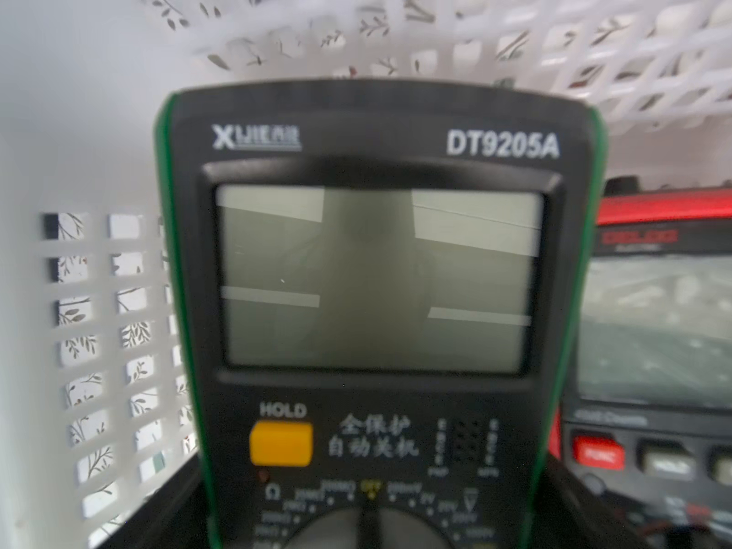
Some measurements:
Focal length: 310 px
I want to know how far the spot at pixel <635, 310> is from the camera. Use cm. Digits only.
8.2

I want to know how far the spot at pixel <655, 495> is from the camera. Use cm. Digits only.
8.4

I want to know how far the spot at pixel <54, 390> is from the camera. Use cm. Digits only.
7.4

I want to know how far the spot at pixel <55, 489> is from the camera. Use cm. Digits only.
7.4

I want to know how far the spot at pixel <87, 525> is from the camera. Use cm. Digits only.
7.9

I want to know how far the spot at pixel <477, 30> is from the camera. Use cm. Digits only.
6.8

